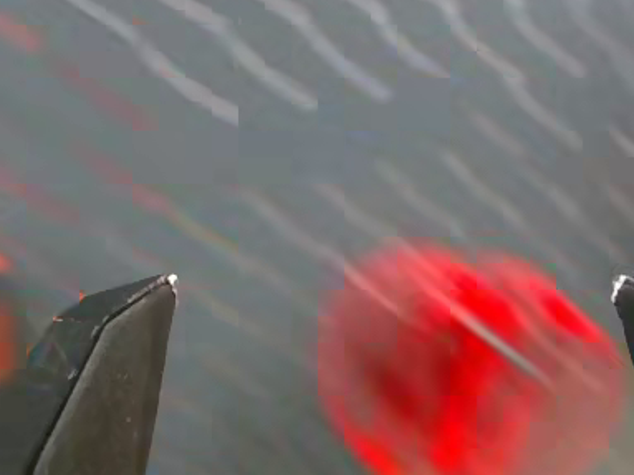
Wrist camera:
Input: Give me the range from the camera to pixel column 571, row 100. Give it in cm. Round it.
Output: Approximately 24 cm.
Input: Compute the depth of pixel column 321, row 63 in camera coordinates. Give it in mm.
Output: The depth is 208 mm.
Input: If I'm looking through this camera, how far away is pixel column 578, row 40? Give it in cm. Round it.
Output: 24 cm from the camera.
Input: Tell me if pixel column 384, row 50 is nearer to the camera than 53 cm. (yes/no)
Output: yes
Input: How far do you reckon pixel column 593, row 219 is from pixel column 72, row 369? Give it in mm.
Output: I'd say 232 mm.
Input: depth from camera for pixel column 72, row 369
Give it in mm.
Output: I'd say 72 mm.
